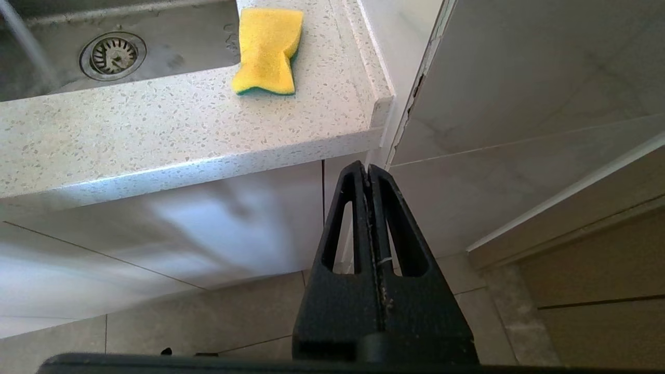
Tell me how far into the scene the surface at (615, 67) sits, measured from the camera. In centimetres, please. Depth: 29.0 cm.
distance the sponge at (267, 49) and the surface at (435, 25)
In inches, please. Looks like 7.2 in.
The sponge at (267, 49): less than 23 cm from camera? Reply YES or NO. NO
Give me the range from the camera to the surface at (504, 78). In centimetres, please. Maybe 26.6 cm.
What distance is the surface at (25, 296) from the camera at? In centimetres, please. Roughly 68.0 cm.
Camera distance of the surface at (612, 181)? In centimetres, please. The surface at (612, 181) sits about 58.3 cm away.
